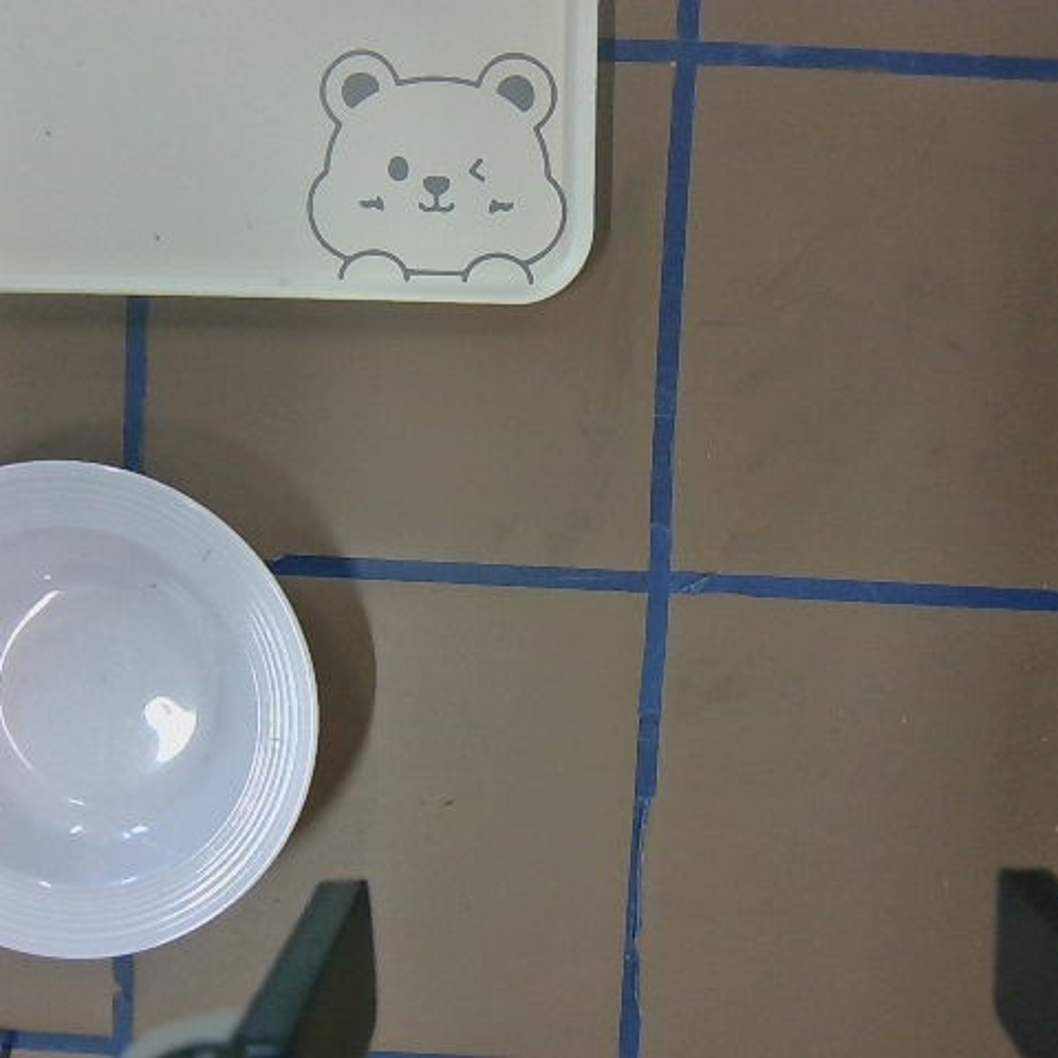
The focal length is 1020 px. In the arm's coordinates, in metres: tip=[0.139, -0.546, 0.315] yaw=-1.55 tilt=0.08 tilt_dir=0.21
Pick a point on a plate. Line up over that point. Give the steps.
Plate: pixel (104, 695)
Where the gripper would land: (641, 644)
Offset right in the image ≈ -0.252 m
Offset up in the image ≈ -0.020 m
Image right, in the arm's axes = (cos(yaw), sin(yaw)) = (cos(-1.55), sin(-1.55)) = (0.021, -1.000)
Image up, in the arm's axes = (-sin(yaw), cos(yaw)) = (1.000, 0.021)
Move = offset right × image right + offset up × image up = -0.252 × (0.021, -1.000) + (-0.020) × (1.000, 0.021) = (-0.025, 0.252) m
New position = tip + move = (0.139, -0.546) + (-0.025, 0.252) = (0.114, -0.294) m
Distance to move = √((-0.025)² + 0.252²) = 0.253 m
Lined up already (within 0.02 m)? 0.253 ≥ 0.02, so no
